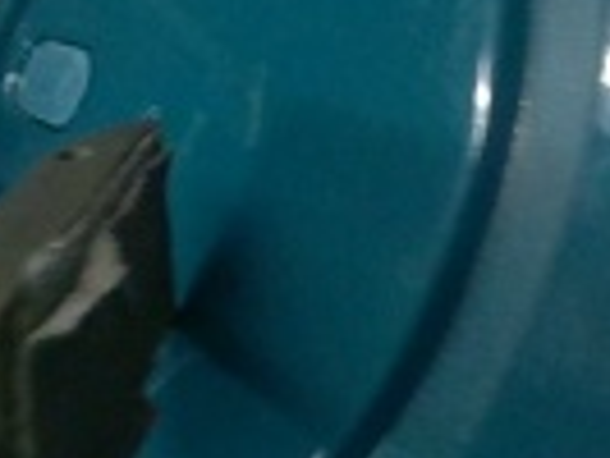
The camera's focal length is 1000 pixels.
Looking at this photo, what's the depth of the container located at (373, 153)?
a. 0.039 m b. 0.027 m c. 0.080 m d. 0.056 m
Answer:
c
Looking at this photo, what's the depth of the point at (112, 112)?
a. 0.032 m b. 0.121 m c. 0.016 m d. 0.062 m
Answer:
b
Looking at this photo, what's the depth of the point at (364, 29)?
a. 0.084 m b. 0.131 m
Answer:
a
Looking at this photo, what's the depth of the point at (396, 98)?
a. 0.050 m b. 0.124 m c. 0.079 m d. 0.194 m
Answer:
c
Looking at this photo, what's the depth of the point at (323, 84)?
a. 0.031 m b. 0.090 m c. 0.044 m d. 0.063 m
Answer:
b
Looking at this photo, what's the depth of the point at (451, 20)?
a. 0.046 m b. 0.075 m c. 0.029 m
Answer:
b
